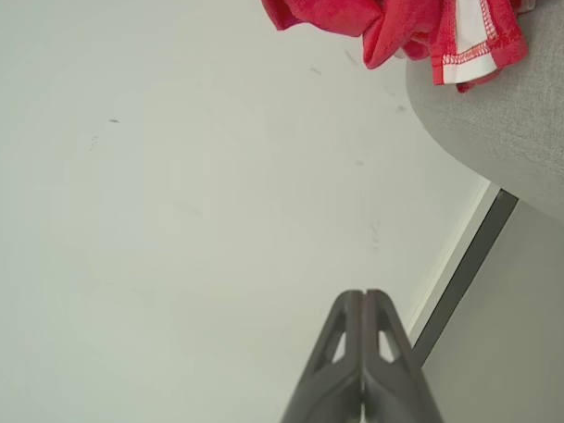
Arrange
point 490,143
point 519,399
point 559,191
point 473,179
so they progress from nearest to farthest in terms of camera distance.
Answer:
point 559,191 < point 490,143 < point 519,399 < point 473,179

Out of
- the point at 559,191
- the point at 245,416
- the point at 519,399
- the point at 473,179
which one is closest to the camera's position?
the point at 559,191

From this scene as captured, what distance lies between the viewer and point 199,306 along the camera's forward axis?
28.48 inches

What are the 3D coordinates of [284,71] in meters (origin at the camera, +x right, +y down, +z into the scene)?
(0.008, -0.169, 0.606)

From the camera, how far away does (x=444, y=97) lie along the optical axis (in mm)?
362

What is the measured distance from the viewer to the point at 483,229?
0.675 metres

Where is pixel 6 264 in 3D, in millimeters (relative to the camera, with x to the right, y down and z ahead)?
(-366, 75, 694)

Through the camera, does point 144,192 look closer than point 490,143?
No

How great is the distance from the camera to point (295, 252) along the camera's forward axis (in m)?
0.693

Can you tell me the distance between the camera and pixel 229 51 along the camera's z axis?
599 mm

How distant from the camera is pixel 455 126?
36.1 centimetres

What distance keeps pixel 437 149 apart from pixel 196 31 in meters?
0.334

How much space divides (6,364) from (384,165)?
2.112 feet

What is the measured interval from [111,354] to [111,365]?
0.022 m

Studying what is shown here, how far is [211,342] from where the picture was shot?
74.8cm

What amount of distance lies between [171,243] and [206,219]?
6.1 cm

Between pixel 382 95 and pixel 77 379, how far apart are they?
0.638m

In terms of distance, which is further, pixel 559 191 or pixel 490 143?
pixel 490 143

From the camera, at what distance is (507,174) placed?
0.307 meters

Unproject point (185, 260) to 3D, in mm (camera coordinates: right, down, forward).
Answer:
(-135, 72, 696)

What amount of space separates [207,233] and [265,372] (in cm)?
26.6

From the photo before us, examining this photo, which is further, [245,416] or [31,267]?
[245,416]

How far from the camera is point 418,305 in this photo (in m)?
0.732
